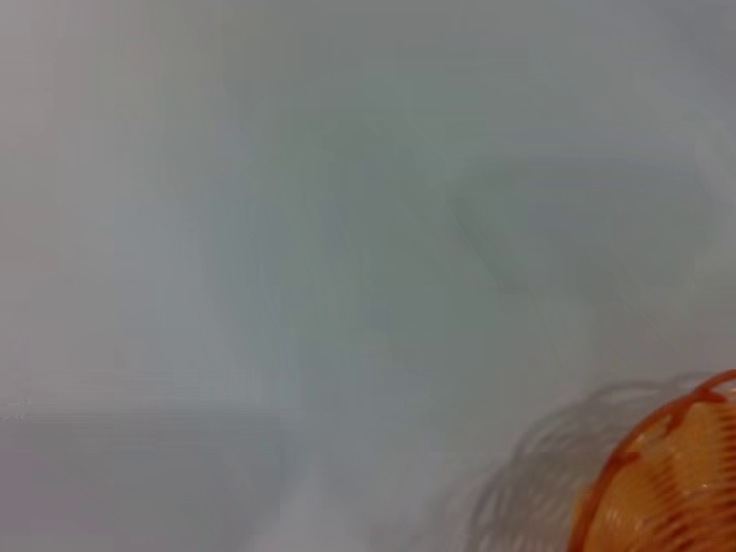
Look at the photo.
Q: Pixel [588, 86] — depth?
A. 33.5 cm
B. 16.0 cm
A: A. 33.5 cm
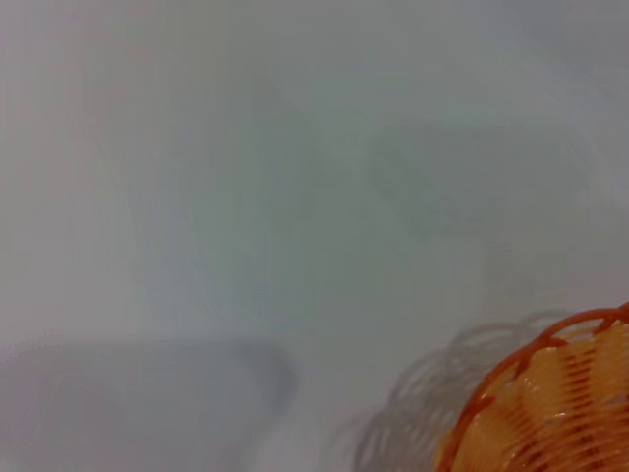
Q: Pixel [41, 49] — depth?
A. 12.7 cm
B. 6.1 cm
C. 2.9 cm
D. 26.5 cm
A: D. 26.5 cm
